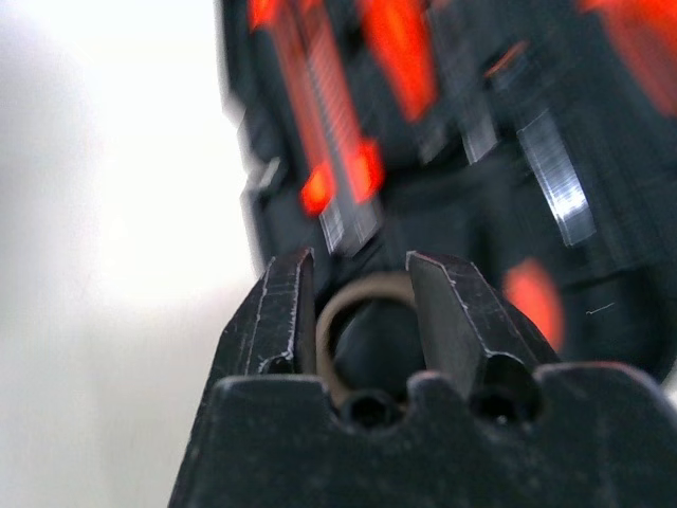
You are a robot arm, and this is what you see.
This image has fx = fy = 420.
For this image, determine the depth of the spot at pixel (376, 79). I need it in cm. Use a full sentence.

Seen from the camera, the spot at pixel (376, 79) lies at a depth of 17.5 cm.

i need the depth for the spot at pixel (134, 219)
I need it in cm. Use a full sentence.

From the viewpoint of this photo, the spot at pixel (134, 219) is 18.7 cm away.

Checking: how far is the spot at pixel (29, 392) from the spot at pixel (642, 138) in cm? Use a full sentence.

The spot at pixel (29, 392) and the spot at pixel (642, 138) sit about 25.6 cm from each other.

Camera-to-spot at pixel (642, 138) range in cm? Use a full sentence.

From the viewpoint of this photo, the spot at pixel (642, 138) is 15.2 cm away.

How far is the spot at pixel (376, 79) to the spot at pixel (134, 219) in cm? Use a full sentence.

The spot at pixel (376, 79) and the spot at pixel (134, 219) sit about 12.2 cm from each other.

